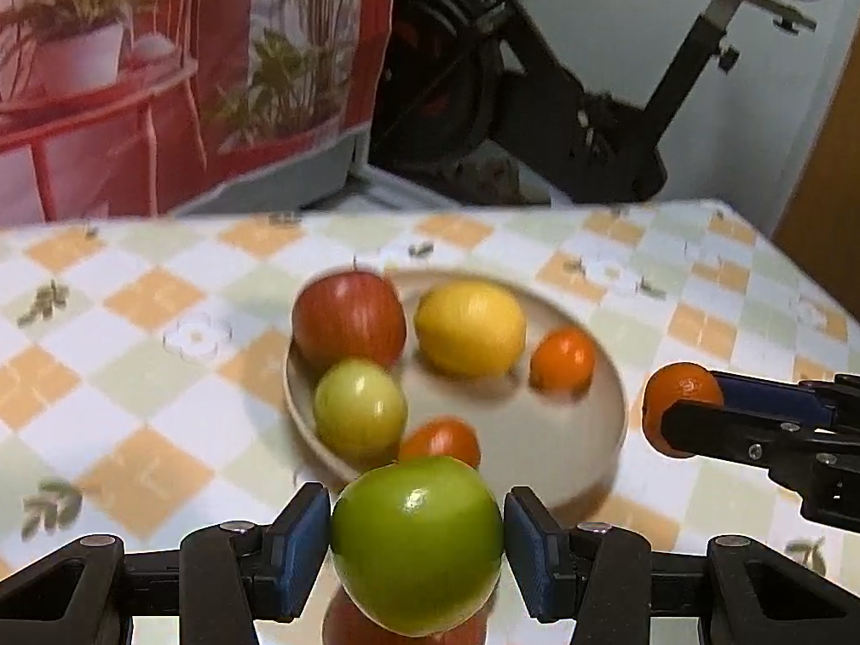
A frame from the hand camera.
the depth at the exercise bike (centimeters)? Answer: From where the picture was taken, the exercise bike is about 134.9 cm away.
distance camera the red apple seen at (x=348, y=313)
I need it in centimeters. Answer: As far as I can tell, the red apple seen at (x=348, y=313) is 33.0 cm from the camera.
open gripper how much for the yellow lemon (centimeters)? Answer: A gripper closing on the yellow lemon needs an opening of about 6.4 cm.
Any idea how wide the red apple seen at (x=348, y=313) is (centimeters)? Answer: The red apple seen at (x=348, y=313) is approximately 6.1 cm in width.
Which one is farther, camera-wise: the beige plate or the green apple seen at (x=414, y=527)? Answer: Between the beige plate and the green apple seen at (x=414, y=527), the greater distance from the camera belongs to the beige plate.
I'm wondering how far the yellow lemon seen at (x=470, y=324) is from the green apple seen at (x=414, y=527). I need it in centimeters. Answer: The 3D distance between the green apple seen at (x=414, y=527) and the yellow lemon seen at (x=470, y=324) comes to 22.5 cm.
